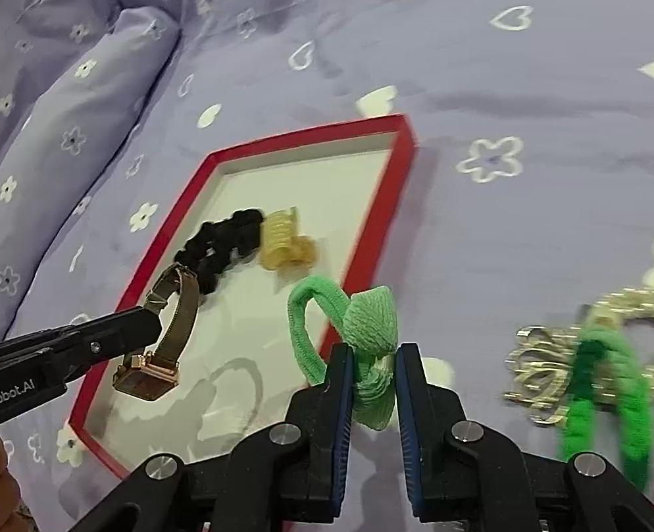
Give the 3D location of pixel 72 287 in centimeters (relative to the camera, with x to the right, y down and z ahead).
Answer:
(-32.2, 2.9, 43.7)

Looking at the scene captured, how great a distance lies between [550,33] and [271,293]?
0.952 feet

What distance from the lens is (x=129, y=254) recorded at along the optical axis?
0.405 metres

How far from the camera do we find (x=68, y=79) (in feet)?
1.820

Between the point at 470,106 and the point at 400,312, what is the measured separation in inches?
6.66

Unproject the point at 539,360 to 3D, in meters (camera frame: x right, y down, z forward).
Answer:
(0.091, 0.042, 0.155)

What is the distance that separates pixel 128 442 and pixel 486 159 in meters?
0.321

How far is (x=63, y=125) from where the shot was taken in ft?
1.757

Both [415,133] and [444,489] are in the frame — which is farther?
[415,133]

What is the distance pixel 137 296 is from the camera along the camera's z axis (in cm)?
32.3

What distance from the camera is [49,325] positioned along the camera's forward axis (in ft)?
1.380

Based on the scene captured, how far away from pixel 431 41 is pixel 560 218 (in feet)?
0.733

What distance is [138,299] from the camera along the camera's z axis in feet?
1.060

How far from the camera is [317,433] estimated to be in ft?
0.262

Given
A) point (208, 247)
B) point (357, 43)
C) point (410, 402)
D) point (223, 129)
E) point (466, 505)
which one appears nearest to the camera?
point (466, 505)

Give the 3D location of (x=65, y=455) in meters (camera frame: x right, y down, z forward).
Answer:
(-0.230, 0.163, 0.267)

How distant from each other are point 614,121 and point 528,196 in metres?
0.079

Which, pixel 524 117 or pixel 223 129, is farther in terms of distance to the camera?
pixel 223 129

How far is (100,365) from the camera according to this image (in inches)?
11.33

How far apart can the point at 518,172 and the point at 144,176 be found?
455 millimetres

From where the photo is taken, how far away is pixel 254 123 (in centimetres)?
41.3

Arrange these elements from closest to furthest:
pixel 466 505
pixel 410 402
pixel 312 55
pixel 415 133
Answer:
pixel 466 505 < pixel 410 402 < pixel 415 133 < pixel 312 55

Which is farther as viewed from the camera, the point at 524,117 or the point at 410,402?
the point at 524,117
